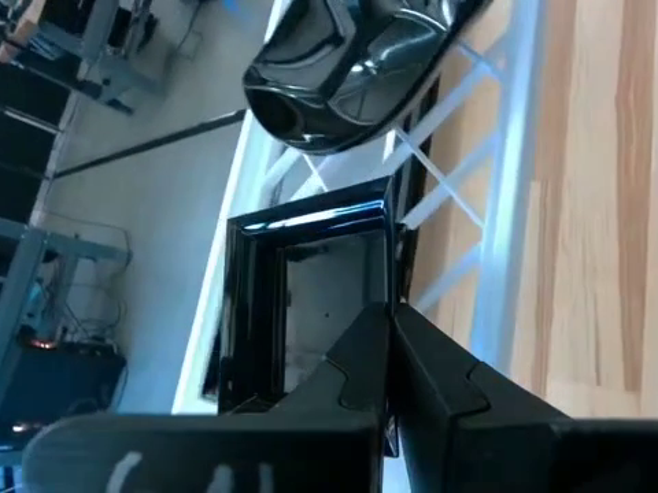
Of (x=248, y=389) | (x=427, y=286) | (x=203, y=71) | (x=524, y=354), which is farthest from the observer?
(x=203, y=71)

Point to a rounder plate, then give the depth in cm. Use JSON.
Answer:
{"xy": [351, 76], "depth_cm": 15.1}

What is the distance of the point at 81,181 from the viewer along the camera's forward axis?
14.289 ft

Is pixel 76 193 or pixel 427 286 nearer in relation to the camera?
pixel 427 286

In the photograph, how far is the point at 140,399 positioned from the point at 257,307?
264.6 centimetres

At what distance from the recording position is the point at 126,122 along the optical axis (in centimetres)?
392.5

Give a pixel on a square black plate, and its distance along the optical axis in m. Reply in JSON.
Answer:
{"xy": [310, 296], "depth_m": 0.127}

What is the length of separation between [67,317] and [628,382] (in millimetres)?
3544

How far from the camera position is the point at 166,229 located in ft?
9.188

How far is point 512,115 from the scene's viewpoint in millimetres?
115

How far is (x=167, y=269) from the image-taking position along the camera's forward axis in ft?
8.701

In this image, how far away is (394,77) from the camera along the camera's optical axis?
13.9cm

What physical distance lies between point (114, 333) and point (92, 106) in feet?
10.085

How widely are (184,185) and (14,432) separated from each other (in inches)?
62.77

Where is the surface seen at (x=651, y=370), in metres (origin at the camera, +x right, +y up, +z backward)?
(0.149, -0.057, -0.194)

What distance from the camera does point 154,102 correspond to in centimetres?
361.0

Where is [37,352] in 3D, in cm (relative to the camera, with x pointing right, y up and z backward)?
(-154.1, -56.4, -241.7)

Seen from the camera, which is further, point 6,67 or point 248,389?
point 6,67

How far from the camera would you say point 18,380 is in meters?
2.367
